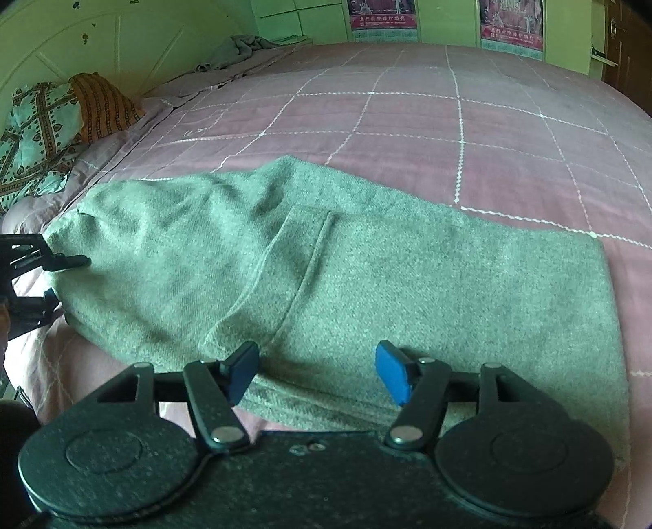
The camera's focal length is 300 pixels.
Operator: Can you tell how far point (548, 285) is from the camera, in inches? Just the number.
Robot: 7
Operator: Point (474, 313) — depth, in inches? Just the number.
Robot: 7
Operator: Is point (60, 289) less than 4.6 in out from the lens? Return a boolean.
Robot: false
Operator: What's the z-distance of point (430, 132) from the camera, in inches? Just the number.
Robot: 14
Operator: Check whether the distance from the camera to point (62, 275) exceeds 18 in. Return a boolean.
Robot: false
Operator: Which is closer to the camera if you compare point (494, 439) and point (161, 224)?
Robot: point (494, 439)
